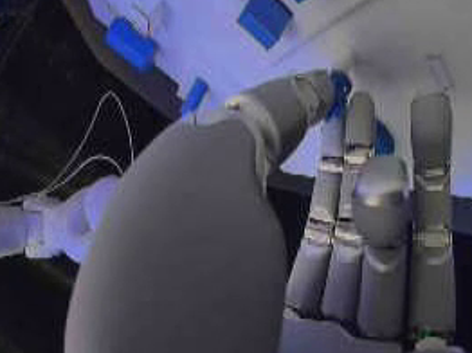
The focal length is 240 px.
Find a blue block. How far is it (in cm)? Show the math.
Position in the image: (263, 17)
Opposite edges: (249, 1), (281, 33)
Apparent size = √((281 − 249)² + (33 − 1)²) = 45 px
True size ≈ 2.0 cm
Depth = focal length × true size ÷ apparent size = 240 × 2.0 ÷ 45 = 10.7 cm
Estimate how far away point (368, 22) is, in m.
0.103
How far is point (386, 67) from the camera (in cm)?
11.9
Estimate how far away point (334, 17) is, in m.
0.103
